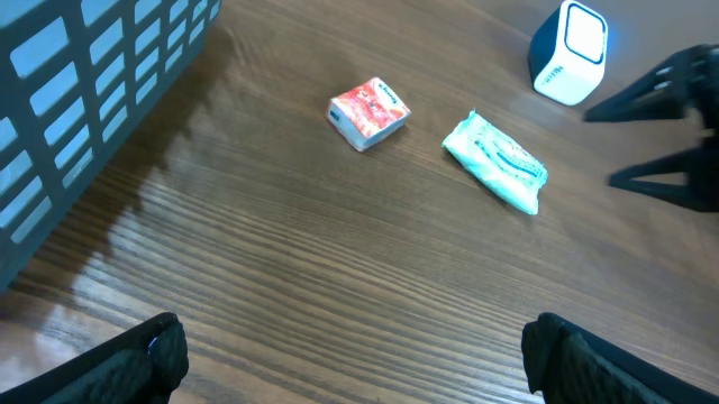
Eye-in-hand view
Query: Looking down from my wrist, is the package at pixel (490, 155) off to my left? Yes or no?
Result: No
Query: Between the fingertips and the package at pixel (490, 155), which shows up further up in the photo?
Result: The package at pixel (490, 155)
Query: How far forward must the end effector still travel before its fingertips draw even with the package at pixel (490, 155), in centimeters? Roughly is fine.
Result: 30
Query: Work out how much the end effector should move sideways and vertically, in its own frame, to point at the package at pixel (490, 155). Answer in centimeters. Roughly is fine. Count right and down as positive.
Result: (14, 5)
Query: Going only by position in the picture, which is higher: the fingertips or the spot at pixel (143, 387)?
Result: The fingertips
